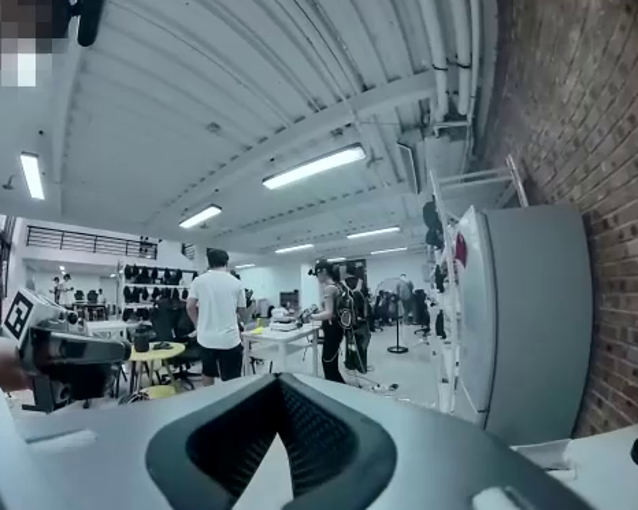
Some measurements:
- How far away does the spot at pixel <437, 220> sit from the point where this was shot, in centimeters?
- ~138.8 centimeters.
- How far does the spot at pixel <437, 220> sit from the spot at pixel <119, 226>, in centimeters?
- ~539.4 centimeters.
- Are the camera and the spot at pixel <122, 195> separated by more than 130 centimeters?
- Yes.
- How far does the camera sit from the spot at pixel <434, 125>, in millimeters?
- ~1677 millimeters.
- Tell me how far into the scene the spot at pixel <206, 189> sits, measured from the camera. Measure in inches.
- ~105.5 inches.
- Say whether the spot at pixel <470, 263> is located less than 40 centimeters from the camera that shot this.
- No.
